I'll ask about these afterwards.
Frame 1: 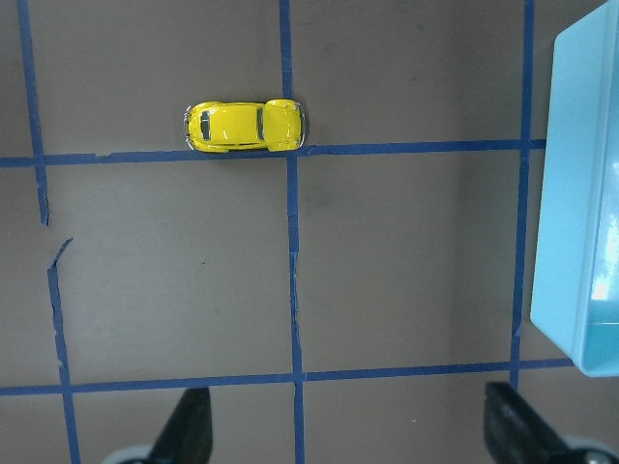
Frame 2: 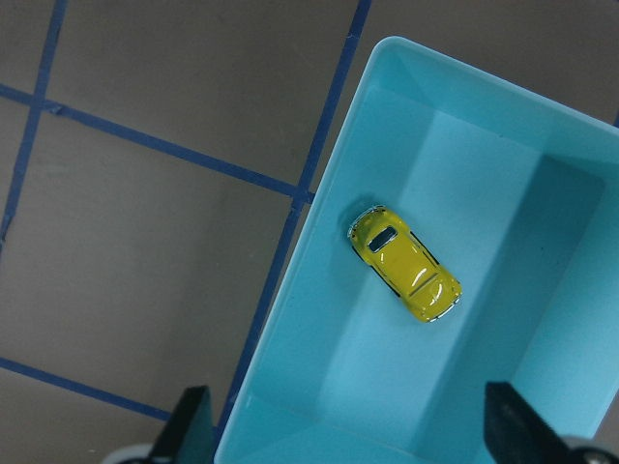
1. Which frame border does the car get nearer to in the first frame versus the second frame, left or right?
left
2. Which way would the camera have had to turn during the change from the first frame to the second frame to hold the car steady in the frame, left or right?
right
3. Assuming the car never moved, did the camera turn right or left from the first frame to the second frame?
left
